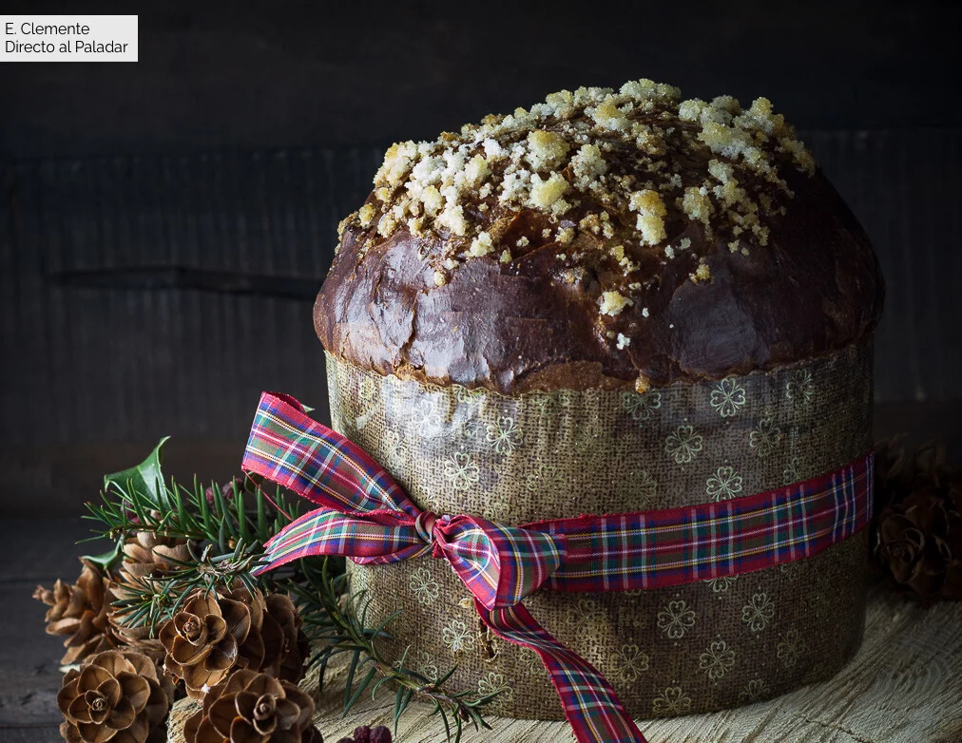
Whats the length of the burlap panettone wrapper
(in millimetres) No need to be exact. Use a full sentence.
Answer:
Physically, the burlap panettone wrapper is about 161mm in length.
What's the range from the camera to the tartan ribbon bow at x=437, y=535 in millimetres? No need to be exact. Use a full sentence.
Answer:
Relative to the camera, the tartan ribbon bow at x=437, y=535 sits at a depth of 535mm.
how long is the glazed crust at x=567, y=321 actually, not in the image
(in millimetres) No need to be exact. Use a full sentence.
Answer:
The estimated length of the glazed crust at x=567, y=321 is 160mm.
